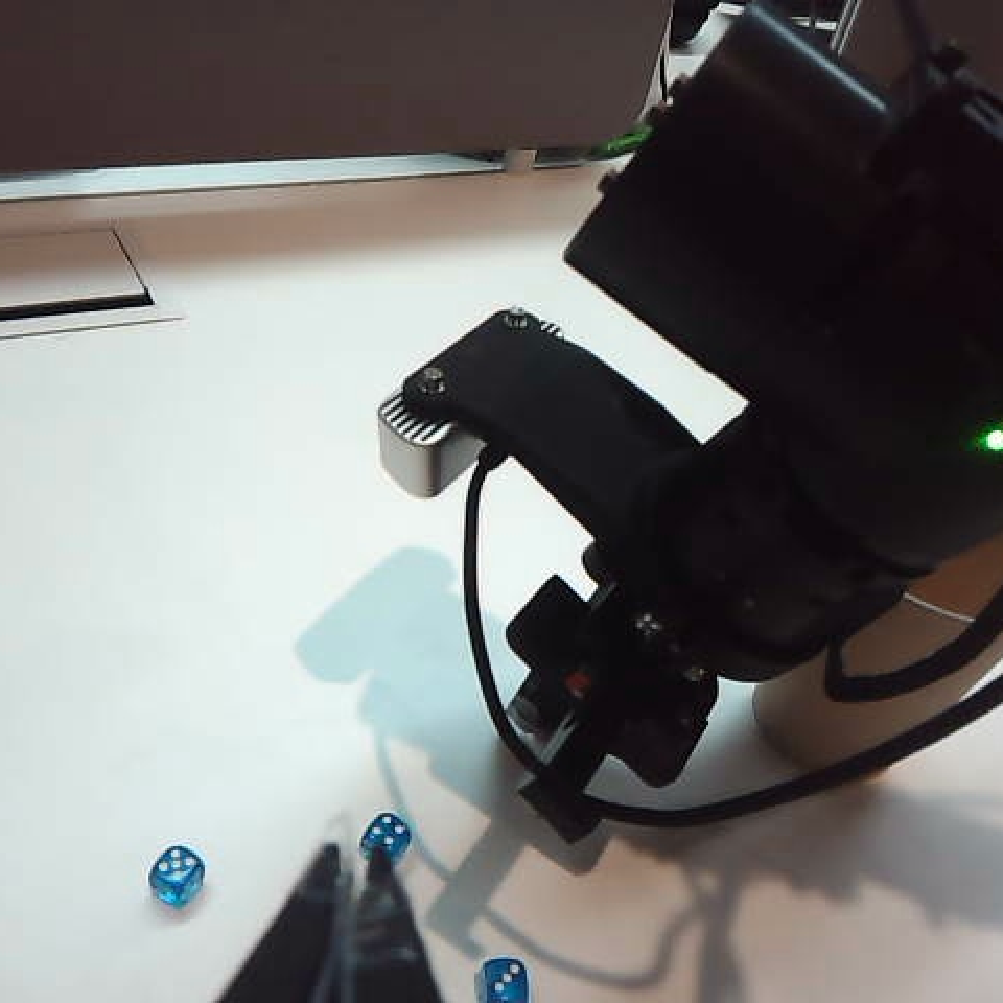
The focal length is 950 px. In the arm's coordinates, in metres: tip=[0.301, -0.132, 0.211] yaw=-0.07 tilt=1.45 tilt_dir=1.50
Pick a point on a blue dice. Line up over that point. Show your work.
Blue dice: pixel (174, 876)
Where the gripper would land: below the image
Offset right in the image ≈ -0.055 m
Offset up in the image ≈ 0.099 m
Image right, in the arm's axes = (cos(yaw), sin(yaw)) = (cos(-0.07), sin(-0.07)) = (0.998, -0.070)
Image up, in the arm's axes = (-sin(yaw), cos(yaw)) = (0.070, 0.998)
Move = offset right × image right + offset up × image up = -0.055 × (0.998, -0.070) + 0.099 × (0.070, 0.998) = (-0.048, 0.103) m
Goal = tip + move = (0.301, -0.132) + (-0.048, 0.103) = (0.253, -0.029) m
Distance to move = √((-0.048)² + 0.103²) = 0.114 m
Lined up to begin with (within 0.02 m)? 0.114 ≥ 0.02, so no
